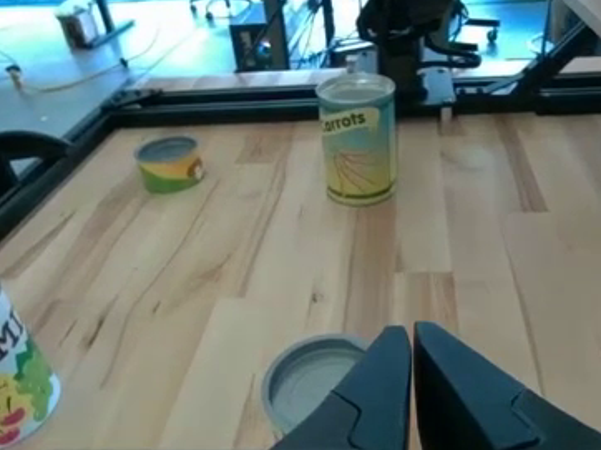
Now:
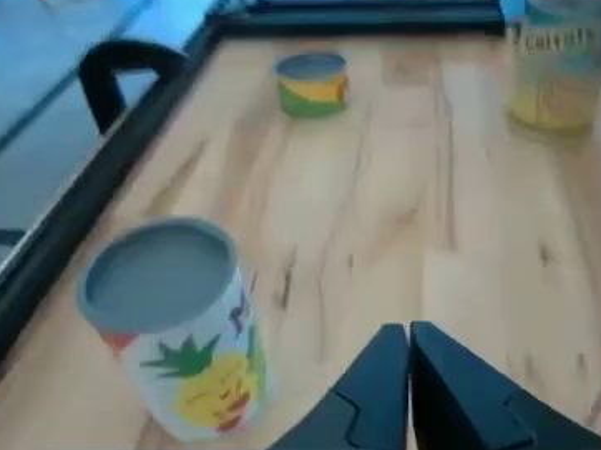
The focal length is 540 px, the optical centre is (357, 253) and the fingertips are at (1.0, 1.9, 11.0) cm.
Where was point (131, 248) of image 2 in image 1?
out of view
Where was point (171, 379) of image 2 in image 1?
out of view
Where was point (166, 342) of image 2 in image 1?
out of view
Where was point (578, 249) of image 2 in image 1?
[344, 291]
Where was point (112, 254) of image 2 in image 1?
out of view
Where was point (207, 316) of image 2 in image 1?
out of view
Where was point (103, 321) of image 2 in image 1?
out of view
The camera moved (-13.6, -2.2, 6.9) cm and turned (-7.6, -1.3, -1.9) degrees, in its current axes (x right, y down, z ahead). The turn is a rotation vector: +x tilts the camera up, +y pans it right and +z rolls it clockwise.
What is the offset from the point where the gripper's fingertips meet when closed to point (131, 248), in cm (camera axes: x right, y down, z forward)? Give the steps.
Match in image 1: out of view, so can't triangulate
Depth ≈ 23.3 cm
Right of the camera = (x − centre x) × depth ÷ focal length = (131 − 357) × 23.3 ÷ 540 = -9.8 cm
Down from the camera = (y − centre y) × depth ÷ focal length = (248 − 253) × 23.3 ÷ 540 = -0.2 cm
From the fingertips = (right, down, depth) − fingertips = (-9.8, -0.2, 23.3) − (1.0, 1.9, 11.0) = (-10.8, -2.1, 12.3) cm
If I closed now, would that point be between the fingertips? no
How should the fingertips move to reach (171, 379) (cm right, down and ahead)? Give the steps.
Match in image 1: out of view, so can't triangulate
Depth ≈ 21.6 cm
Right of the camera = (x − centre x) × depth ÷ focal length = (171 − 357) × 21.6 ÷ 540 = -7.4 cm
Down from the camera = (y − centre y) × depth ÷ focal length = (379 − 253) × 21.6 ÷ 540 = 5.0 cm
From the fingertips = (right, down, depth) − fingertips = (-7.4, 5.0, 21.6) − (1.0, 1.9, 11.0) = (-8.4, 3.1, 10.6) cm
If I closed now, would that point be between the fingertips? no
